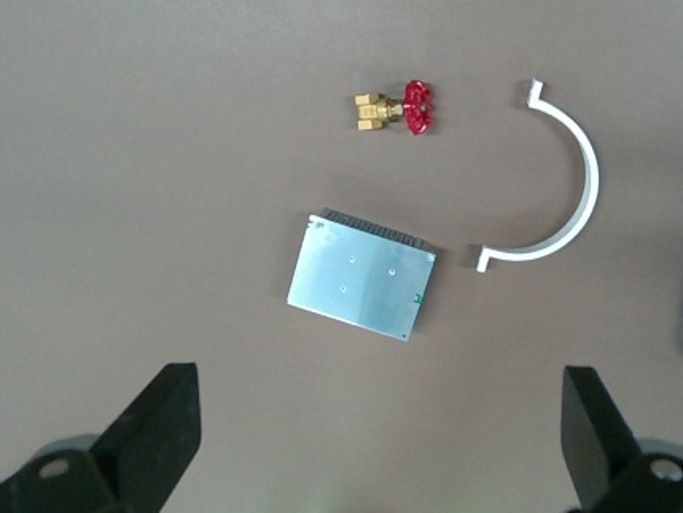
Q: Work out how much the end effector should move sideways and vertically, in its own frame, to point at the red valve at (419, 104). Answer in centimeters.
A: right by 1.0cm, then up by 8.3cm
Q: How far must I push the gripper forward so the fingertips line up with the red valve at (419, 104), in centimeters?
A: 42.4cm
